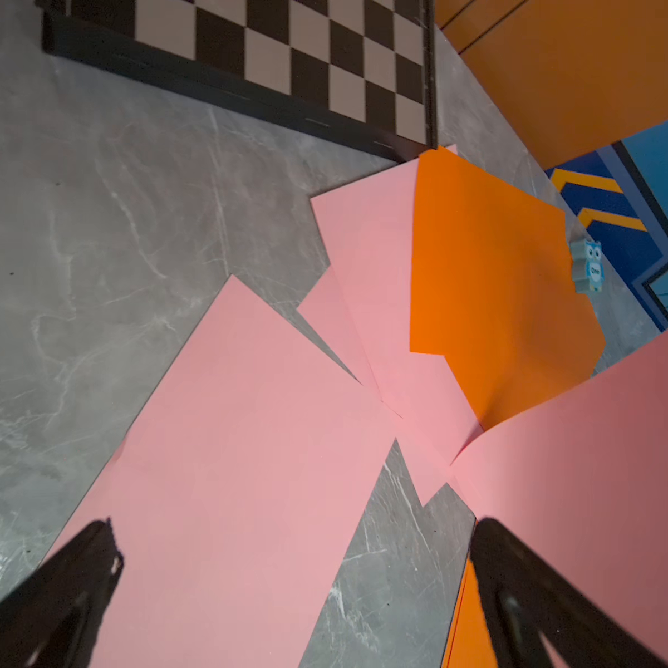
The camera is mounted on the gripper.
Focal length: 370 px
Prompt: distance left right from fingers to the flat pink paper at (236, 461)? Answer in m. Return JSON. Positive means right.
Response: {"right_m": -0.045}

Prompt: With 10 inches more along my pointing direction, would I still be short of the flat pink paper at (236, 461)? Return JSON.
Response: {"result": false}

